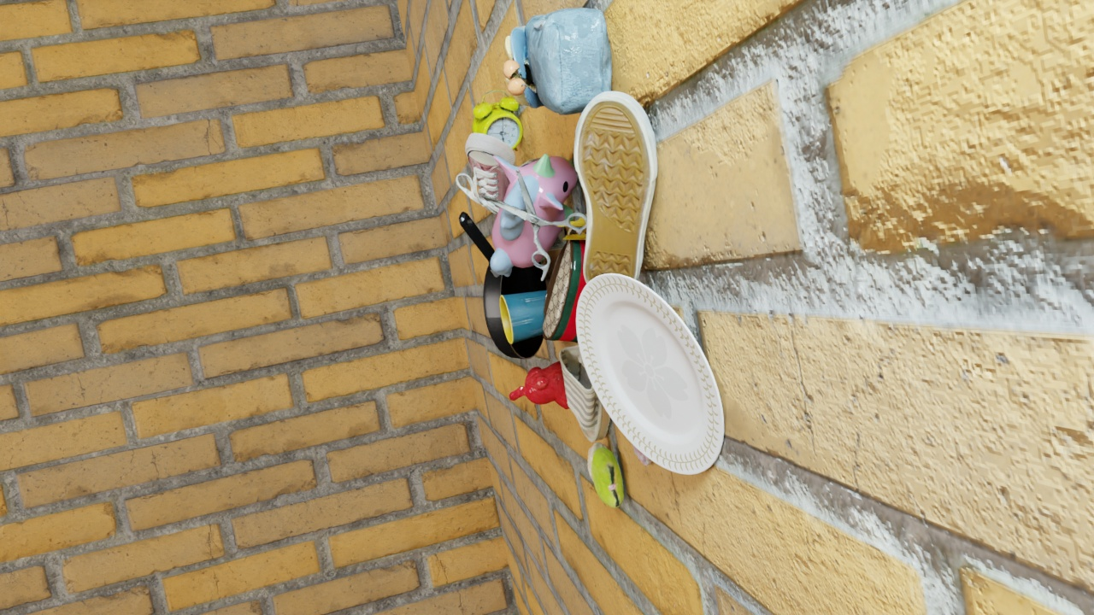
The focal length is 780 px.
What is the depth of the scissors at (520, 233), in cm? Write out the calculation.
Opposite edges: (544, 154), (535, 266)
Real size parallel to the image plane ≈ 14.6 cm
Size in the image = √((544 - 535)² + (266 - 154)²) = 112 px
Depth = focal length · real size / size in the image = 780 · 14.6 / 112 = 101.7 cm
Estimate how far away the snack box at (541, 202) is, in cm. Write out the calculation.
Opposite edges: (527, 164), (550, 248)
Real size parallel to the image plane ≈ 14.4 cm
Size in the image = √((550 - 527)² + (248 - 164)²) = 87 px
Depth = focal length · real size / size in the image = 780 · 14.4 / 87 = 129.1 cm
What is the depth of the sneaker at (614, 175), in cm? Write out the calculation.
Opposite edges: (613, 91), (622, 274)
Real size parallel to the image plane ≈ 20.2 cm
Size in the image = √((622 - 613)² + (274 - 91)²) = 183 px
Depth = focal length · real size / size in the image = 780 · 20.2 / 183 = 86.1 cm
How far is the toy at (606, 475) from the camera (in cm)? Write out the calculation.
Opposite edges: (595, 442), (618, 507)
Real size parallel to the image plane ≈ 10.7 cm
Size in the image = √((618 - 595)² + (507 - 442)²) = 69 px
Depth = focal length · real size / size in the image = 780 · 10.7 / 69 = 121.0 cm
